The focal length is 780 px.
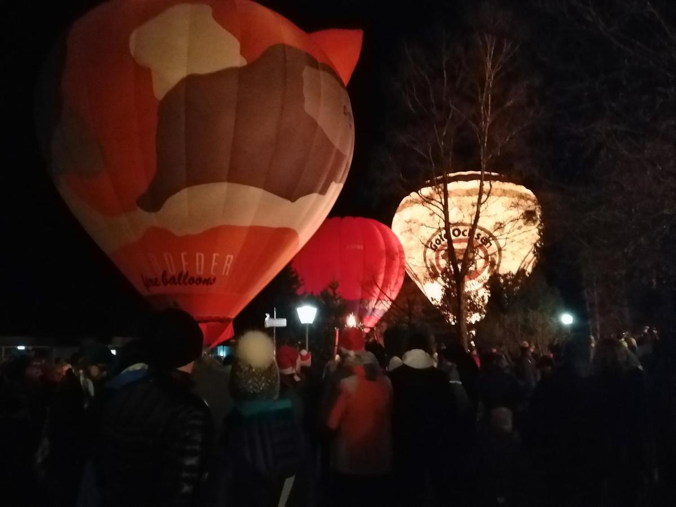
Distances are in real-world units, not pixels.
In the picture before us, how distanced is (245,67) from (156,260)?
2.86 m

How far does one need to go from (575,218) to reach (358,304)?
1582cm

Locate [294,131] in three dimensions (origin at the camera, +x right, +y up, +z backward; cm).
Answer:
(-60, 168, -1084)

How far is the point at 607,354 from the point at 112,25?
27.4 feet

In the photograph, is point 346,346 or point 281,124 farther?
point 281,124

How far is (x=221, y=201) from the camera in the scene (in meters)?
10.5

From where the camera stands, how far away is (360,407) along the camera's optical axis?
4367 millimetres

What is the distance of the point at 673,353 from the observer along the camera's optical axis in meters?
6.70

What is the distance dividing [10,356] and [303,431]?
718 centimetres

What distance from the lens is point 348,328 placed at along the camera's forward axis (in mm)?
5105

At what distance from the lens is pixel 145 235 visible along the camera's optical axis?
1066 centimetres

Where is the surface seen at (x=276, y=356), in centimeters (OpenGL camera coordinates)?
(-51, -86, -657)

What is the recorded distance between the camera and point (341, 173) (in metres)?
12.1

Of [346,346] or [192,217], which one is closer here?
[346,346]

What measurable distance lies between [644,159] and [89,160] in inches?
278

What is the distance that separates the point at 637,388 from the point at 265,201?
266 inches

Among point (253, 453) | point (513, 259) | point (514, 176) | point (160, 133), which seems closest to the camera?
point (253, 453)

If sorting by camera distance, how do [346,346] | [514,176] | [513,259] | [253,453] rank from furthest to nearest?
[513,259] > [514,176] > [346,346] > [253,453]

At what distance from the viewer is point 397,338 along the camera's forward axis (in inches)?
193

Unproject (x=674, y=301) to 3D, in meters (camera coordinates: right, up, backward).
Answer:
(3.97, -0.57, -9.27)

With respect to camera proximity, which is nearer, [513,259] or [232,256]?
[232,256]

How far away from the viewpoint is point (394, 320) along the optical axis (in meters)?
27.6

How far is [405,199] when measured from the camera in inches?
933
